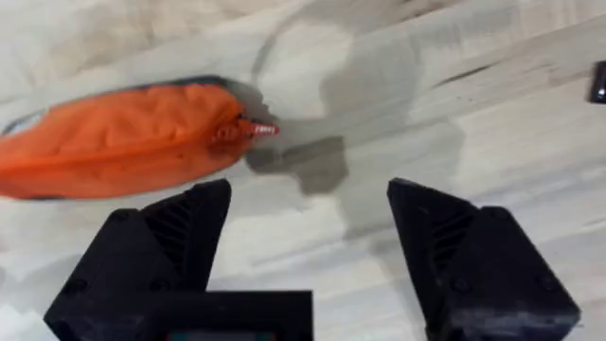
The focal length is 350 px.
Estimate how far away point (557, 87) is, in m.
0.294
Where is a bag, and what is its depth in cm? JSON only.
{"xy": [113, 142], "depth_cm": 22.7}
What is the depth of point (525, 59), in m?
0.290
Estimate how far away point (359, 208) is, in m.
0.329
